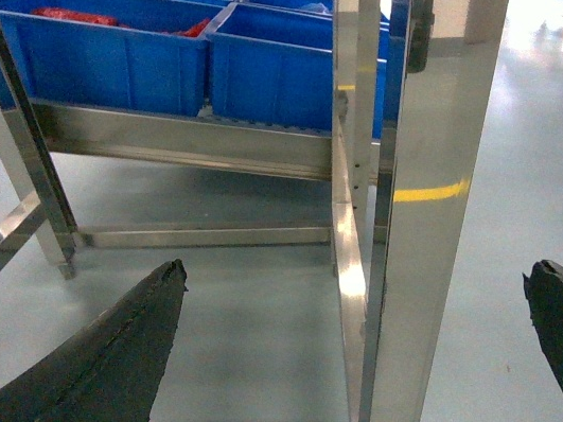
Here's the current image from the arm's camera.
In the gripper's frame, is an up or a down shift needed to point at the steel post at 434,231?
down
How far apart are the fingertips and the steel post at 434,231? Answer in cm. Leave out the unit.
11.6
